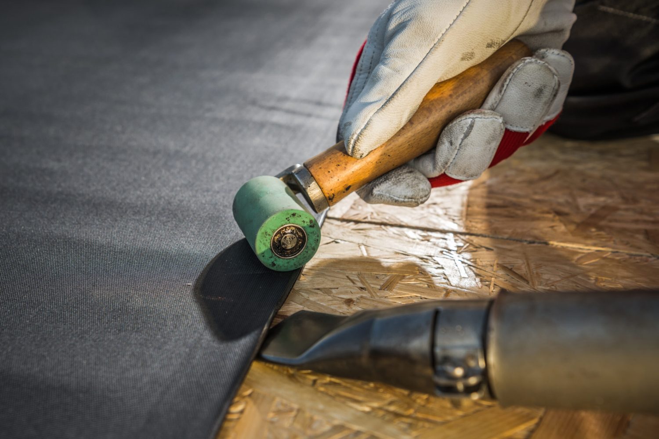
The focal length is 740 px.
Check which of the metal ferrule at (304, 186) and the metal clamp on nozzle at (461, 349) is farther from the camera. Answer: The metal ferrule is deeper.
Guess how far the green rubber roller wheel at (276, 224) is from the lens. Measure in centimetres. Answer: That's 30.8 centimetres.
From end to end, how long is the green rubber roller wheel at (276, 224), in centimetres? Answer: Somewhere around 4.3 centimetres.
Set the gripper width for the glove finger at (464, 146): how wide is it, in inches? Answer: Probably around 1.0 inches.
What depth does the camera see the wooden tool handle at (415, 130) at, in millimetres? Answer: The camera is 322 millimetres from the wooden tool handle at (415, 130).
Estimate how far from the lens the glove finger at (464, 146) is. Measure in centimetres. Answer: Roughly 32.5 centimetres from the viewpoint.
